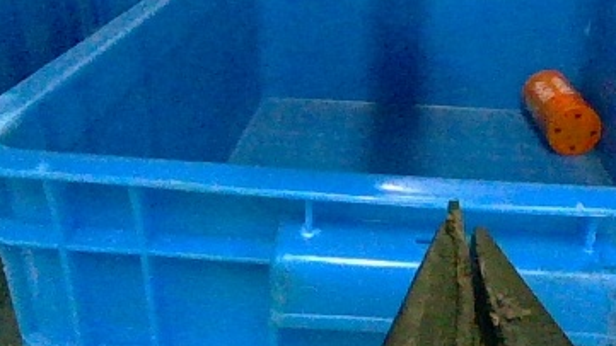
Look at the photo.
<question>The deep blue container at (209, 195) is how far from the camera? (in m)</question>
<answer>approximately 0.204 meters</answer>
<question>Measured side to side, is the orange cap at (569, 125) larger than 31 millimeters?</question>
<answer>yep</answer>
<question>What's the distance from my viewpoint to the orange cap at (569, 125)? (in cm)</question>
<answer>approximately 55.3 centimeters</answer>
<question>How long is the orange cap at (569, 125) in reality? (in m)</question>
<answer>approximately 0.084 meters</answer>
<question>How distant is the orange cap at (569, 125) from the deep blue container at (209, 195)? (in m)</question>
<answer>approximately 0.404 meters</answer>
